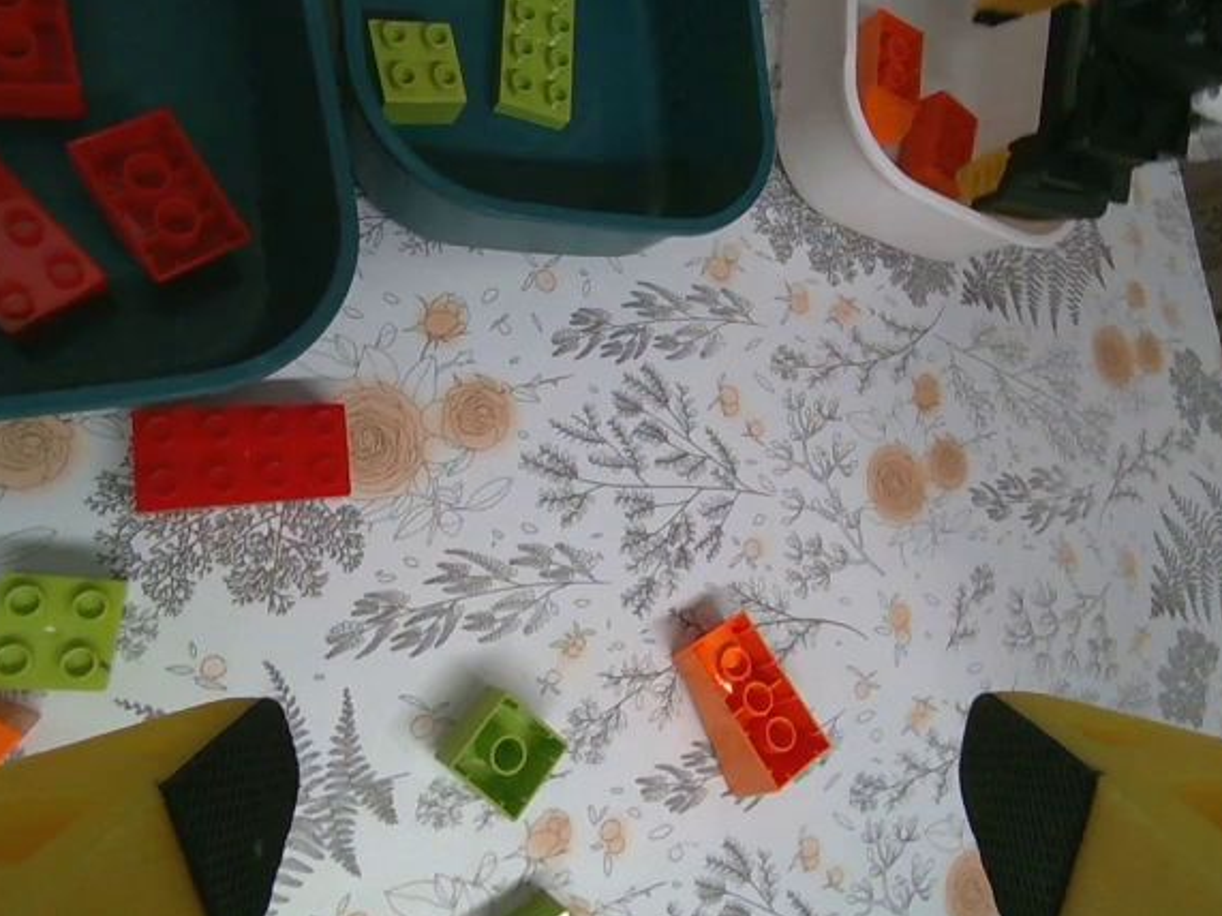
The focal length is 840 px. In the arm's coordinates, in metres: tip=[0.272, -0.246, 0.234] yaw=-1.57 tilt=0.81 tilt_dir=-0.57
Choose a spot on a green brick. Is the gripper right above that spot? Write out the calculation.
Green brick: at (416, 52)
Spot straight below the gripper: (309, 649)
Offset right in the image ~ 0.021 m
Offset up in the image ~ 0.217 m
Image right, in the arm's axes = (cos(yaw), sin(yaw)) = (cos(-1.57), sin(-1.57)) = (0.001, -1.000)
Image up, in the arm's axes = (-sin(yaw), cos(yaw)) = (1.000, 0.001)
Move = offset right * image right + offset up * image up = 0.021 * (0.001, -1.000) + 0.217 * (1.000, 0.001) = (0.217, -0.021) m
Goal = tip + move = (0.272, -0.246) + (0.217, -0.021) = (0.489, -0.267) m
Length of the move = sqrt(0.217**2 + (-0.021)**2) = 0.218 m
Lined up (within 0.02 m)? 0.218 >= 0.02, so no
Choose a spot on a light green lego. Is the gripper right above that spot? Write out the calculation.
Light green lego: at (54, 626)
Spot straight below the gripper: (309, 649)
Offset right in the image ~ -0.073 m
Offset up in the image ~ 0.009 m
Image right, in the arm's axes = (cos(yaw), sin(yaw)) = (cos(-1.57), sin(-1.57)) = (0.001, -1.000)
Image up, in the arm's axes = (-sin(yaw), cos(yaw)) = (1.000, 0.001)
Move = offset right * image right + offset up * image up = -0.073 * (0.001, -1.000) + 0.009 * (1.000, 0.001) = (0.009, 0.073) m
Goal = tip + move = (0.272, -0.246) + (0.009, 0.073) = (0.281, -0.173) m
Length of the move = sqrt(0.009**2 + 0.073**2) = 0.074 m
Lined up (within 0.02 m)? 0.074 >= 0.02, so no
